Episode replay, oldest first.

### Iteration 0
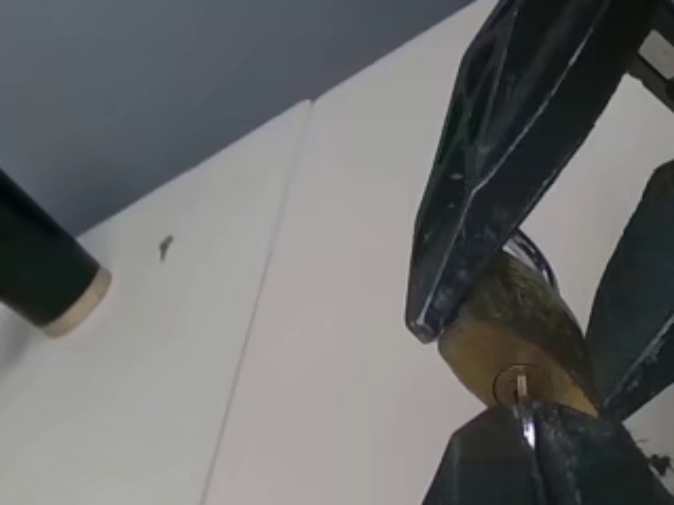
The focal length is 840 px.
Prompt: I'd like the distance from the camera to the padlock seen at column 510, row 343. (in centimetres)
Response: The camera's distance to the padlock seen at column 510, row 343 comes out to 10.3 centimeters.


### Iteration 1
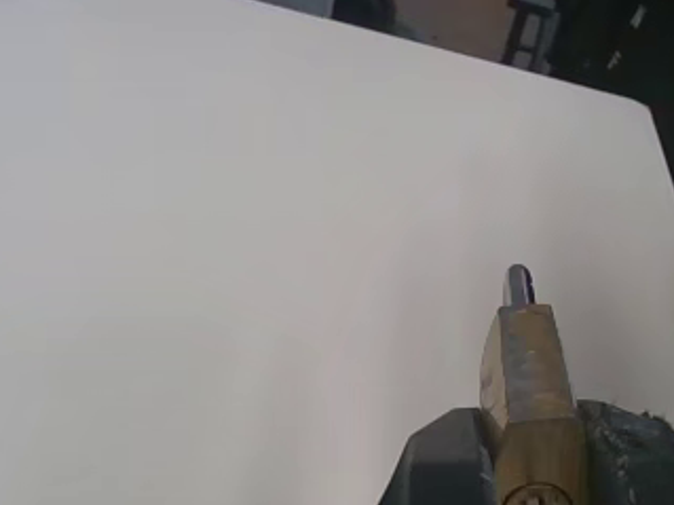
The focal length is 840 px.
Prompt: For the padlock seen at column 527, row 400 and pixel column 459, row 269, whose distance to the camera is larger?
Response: Between the padlock seen at column 527, row 400 and pixel column 459, row 269, the greater distance from the camera belongs to pixel column 459, row 269.

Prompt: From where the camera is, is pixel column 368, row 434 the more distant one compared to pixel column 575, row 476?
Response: yes

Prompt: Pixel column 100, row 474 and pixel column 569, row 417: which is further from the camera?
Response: Seen from the camera, of pixel column 100, row 474 and pixel column 569, row 417 the further one is pixel column 100, row 474.


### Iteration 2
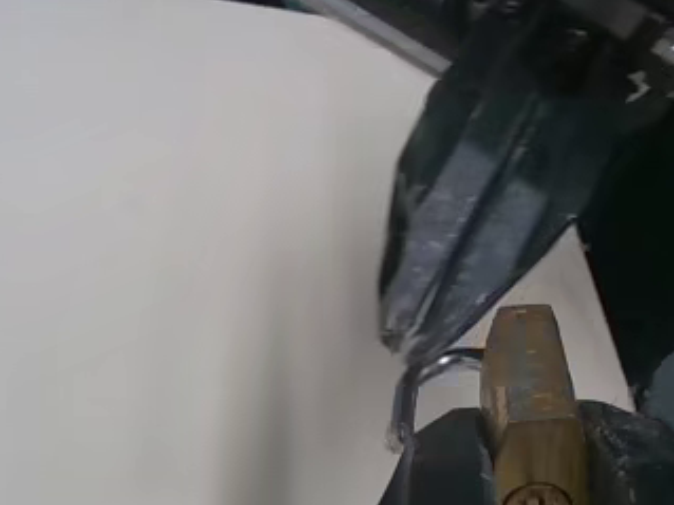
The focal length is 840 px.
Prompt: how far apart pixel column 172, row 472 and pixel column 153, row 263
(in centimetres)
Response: As the crow flies, pixel column 172, row 472 to pixel column 153, row 263 is 10.4 centimeters.

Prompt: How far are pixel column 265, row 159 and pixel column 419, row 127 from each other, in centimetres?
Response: In the real scene, pixel column 265, row 159 and pixel column 419, row 127 are separated by 27.9 centimeters, point to point.


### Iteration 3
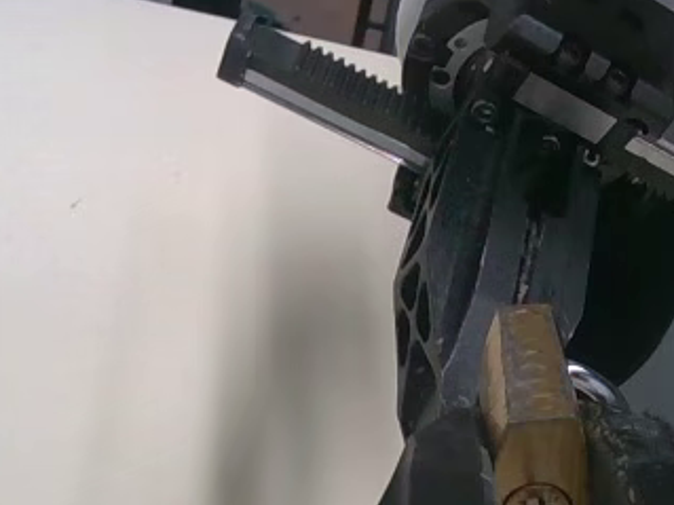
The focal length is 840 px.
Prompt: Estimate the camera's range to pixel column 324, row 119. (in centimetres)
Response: The distance between the lens and pixel column 324, row 119 is 17.4 centimeters.

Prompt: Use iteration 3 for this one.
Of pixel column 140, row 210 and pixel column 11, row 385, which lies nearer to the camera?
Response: The nearer to the camera, of pixel column 140, row 210 and pixel column 11, row 385, is pixel column 11, row 385.


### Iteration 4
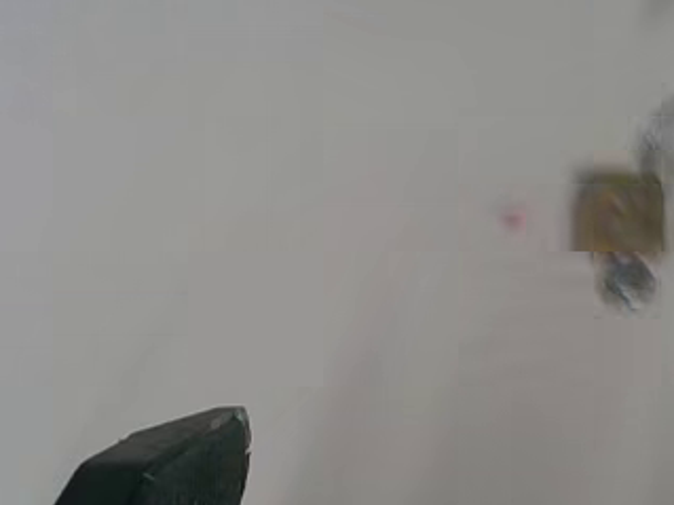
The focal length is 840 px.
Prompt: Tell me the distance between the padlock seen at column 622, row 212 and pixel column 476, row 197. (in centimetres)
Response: The straight-line distance between the padlock seen at column 622, row 212 and pixel column 476, row 197 is 4.0 centimeters.

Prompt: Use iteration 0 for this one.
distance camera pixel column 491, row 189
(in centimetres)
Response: Pixel column 491, row 189 sits 10.4 centimeters from the camera.

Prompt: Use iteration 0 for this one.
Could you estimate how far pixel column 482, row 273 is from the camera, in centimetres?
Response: Seen from the camera, pixel column 482, row 273 lies at a depth of 10.6 centimeters.

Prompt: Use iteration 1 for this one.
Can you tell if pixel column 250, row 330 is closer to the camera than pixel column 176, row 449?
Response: no

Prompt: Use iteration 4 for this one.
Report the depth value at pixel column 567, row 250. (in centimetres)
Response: Looking through the camera, pixel column 567, row 250 is about 21.6 centimeters away.

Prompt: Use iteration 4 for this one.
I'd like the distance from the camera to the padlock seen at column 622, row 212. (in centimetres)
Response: The depth at the padlock seen at column 622, row 212 is 22.1 centimeters.

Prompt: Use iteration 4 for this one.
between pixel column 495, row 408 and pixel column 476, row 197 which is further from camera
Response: Out of pixel column 495, row 408 and pixel column 476, row 197, the one further from the camera is pixel column 476, row 197.

